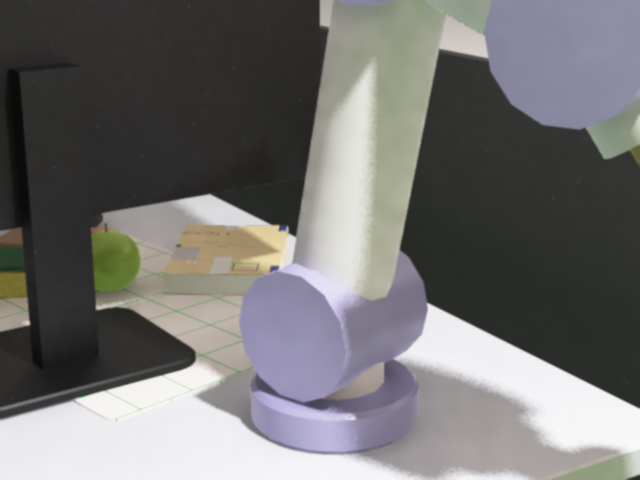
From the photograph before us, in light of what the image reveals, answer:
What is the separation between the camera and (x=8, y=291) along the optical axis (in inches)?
49.08

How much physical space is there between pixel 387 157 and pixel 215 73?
11.99 inches

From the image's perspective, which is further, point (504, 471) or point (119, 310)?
point (119, 310)

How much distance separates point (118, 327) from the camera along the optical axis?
1142mm

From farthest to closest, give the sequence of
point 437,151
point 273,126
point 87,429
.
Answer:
1. point 437,151
2. point 273,126
3. point 87,429

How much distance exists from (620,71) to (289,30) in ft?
1.751

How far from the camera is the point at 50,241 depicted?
1.016 metres

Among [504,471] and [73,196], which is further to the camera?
[73,196]

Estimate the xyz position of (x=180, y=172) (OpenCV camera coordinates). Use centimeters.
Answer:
(-13.4, -6.5, 110.6)

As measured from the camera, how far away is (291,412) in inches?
35.94

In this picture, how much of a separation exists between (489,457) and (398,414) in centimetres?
7.9

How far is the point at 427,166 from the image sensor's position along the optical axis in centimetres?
148.1

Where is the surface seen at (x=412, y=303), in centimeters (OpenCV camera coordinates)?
(7.6, 5.2, 94.7)

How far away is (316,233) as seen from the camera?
88.8 centimetres

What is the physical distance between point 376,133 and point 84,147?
300 mm

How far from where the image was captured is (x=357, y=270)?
2.920ft

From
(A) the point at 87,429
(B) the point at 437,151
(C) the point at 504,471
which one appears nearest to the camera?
(C) the point at 504,471

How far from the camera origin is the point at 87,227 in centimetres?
103.3

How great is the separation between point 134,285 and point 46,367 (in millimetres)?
258

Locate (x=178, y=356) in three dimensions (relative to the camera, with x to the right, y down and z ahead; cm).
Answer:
(-13.2, 10.8, 107.2)

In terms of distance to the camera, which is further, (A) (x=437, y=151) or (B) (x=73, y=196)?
(A) (x=437, y=151)

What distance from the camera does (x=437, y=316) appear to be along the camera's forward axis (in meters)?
1.203

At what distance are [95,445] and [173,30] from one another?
38.6cm
